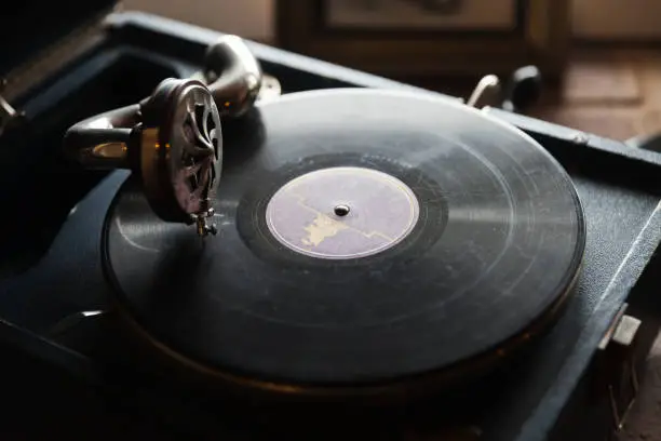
Give the 3D distance separating the spot at pixel (561, 184) and the record label at (342, 213).
Answer:
approx 4.6 in
From the camera, how far is the vinyl record?
Answer:
33.7 in.
What is the distance between the camera and the record label?
Answer:
Depth: 34.7 in.
Estimate the distance from the camera to the spot at pixel (612, 326).
Answer:
About 32.0 in.
